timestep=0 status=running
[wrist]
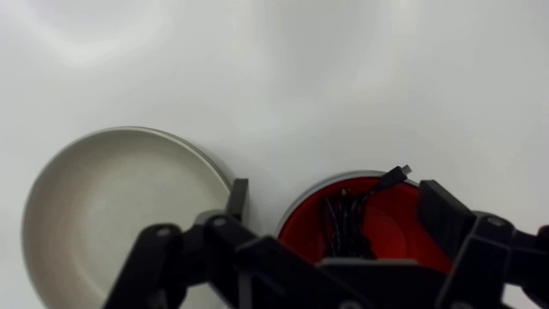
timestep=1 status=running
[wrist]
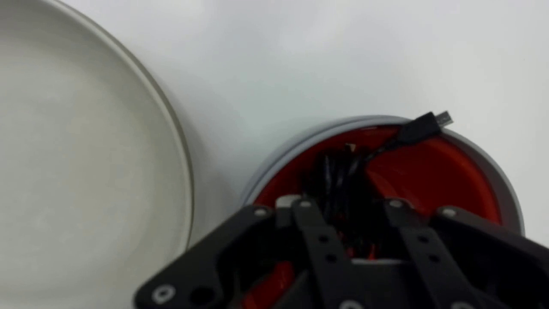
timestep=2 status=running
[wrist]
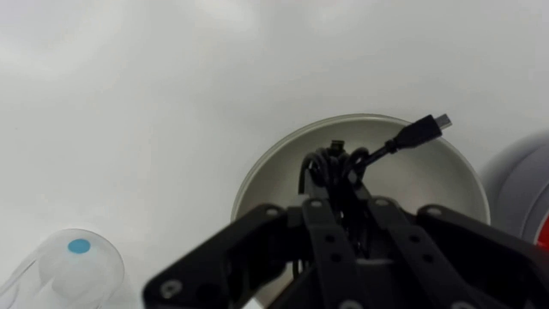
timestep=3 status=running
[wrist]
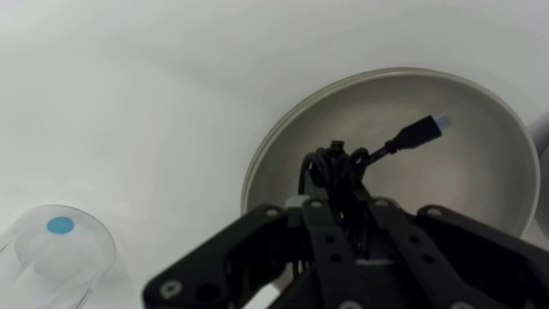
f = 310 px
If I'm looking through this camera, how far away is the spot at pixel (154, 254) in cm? Roughly 31.2 cm.
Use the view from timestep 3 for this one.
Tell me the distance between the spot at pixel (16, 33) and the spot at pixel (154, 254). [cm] Somewhere around 21.5 cm.
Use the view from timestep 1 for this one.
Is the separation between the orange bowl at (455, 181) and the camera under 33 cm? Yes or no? Yes.
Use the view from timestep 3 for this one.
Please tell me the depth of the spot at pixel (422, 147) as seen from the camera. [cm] The camera is 26.5 cm from the spot at pixel (422, 147).
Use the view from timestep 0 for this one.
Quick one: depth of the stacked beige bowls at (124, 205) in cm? The stacked beige bowls at (124, 205) sit about 34.3 cm away.
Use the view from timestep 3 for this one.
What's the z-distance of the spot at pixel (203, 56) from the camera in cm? It's roughly 24.1 cm from the lens.
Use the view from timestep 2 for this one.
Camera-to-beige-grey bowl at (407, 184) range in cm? Its depth is about 30.4 cm.
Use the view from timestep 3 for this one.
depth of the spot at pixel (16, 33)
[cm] Around 22.9 cm.
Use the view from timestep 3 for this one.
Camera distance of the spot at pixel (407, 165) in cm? 27.1 cm from the camera.
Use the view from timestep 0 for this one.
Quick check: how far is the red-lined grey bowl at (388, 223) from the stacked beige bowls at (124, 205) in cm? 27.8 cm or so.
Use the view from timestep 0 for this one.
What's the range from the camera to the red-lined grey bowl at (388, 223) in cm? Looks like 31.4 cm.
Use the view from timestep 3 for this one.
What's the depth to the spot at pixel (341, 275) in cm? Around 8.0 cm.
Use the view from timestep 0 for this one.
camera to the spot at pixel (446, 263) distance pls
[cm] 27.6 cm.
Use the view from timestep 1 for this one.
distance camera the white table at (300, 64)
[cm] It's roughly 22.3 cm from the lens.
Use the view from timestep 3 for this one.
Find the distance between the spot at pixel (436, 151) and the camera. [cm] 26.6 cm or so.
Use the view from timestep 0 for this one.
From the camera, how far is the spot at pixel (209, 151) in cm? The camera is 34.2 cm from the spot at pixel (209, 151).
